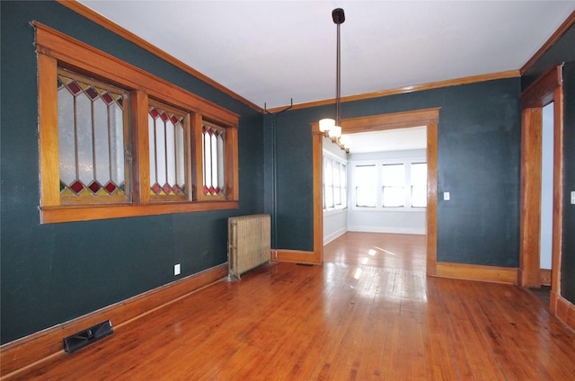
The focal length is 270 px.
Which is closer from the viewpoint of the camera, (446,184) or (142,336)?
(142,336)

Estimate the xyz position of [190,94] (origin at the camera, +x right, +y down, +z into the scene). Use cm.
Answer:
(-125, -124, 349)

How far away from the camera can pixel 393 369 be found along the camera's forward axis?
6.29ft

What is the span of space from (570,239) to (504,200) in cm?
129

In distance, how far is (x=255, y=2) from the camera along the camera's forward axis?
229 cm

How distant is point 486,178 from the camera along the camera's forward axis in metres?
3.82

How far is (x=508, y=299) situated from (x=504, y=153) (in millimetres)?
1942

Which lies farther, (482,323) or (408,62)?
(408,62)

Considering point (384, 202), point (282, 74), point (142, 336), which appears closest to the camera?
point (142, 336)

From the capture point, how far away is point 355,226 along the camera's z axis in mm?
9109

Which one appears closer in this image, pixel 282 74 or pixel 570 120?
pixel 570 120

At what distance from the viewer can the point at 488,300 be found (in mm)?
3107

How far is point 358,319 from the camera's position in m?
2.68

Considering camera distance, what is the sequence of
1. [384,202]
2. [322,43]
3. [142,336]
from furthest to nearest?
[384,202]
[322,43]
[142,336]

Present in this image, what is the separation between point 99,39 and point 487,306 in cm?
478

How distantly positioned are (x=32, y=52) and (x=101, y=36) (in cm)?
63

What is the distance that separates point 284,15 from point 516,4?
79.2 inches

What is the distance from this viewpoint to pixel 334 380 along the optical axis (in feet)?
5.96

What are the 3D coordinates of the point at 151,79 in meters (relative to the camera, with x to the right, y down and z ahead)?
(-1.51, -1.23, 2.98)

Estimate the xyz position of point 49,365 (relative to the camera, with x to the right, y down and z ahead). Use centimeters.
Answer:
(-176, 130, 199)

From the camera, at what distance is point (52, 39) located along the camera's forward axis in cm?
217

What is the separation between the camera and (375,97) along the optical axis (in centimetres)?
441

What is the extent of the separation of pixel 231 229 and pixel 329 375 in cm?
244
